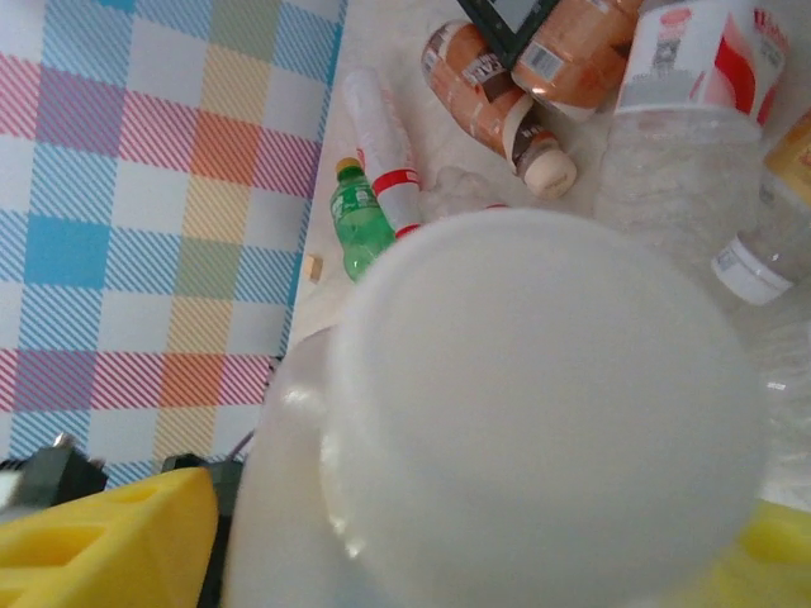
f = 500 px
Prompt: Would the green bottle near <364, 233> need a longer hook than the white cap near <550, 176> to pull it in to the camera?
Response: yes

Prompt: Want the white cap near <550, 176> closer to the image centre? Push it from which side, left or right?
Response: right

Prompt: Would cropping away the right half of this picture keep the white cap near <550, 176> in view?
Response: no

